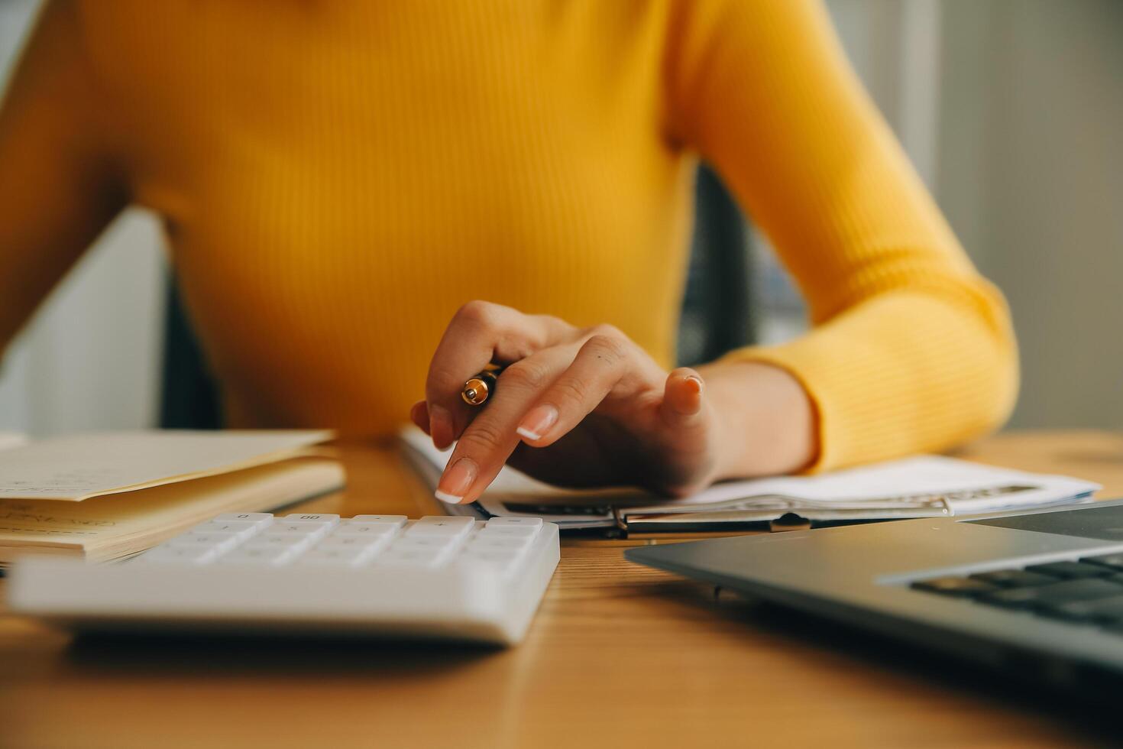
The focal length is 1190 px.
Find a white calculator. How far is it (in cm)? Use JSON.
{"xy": [309, 579], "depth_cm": 33.1}
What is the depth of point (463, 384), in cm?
49.2
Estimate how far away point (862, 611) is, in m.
0.336
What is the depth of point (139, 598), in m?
0.331
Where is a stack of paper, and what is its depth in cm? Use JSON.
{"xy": [773, 497], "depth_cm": 50.1}
